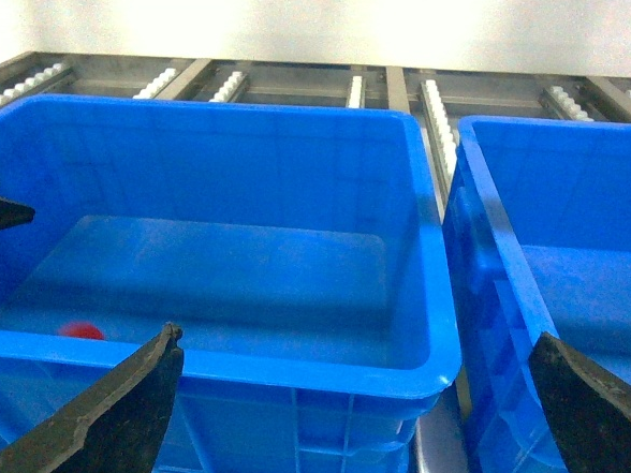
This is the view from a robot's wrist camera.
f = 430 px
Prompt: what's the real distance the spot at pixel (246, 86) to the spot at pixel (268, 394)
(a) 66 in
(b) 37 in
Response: b

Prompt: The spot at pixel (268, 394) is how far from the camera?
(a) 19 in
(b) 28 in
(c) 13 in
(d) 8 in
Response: d

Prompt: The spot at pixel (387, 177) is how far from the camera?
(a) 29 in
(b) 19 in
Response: b

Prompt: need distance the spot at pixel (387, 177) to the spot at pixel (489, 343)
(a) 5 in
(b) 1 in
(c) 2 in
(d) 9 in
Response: d

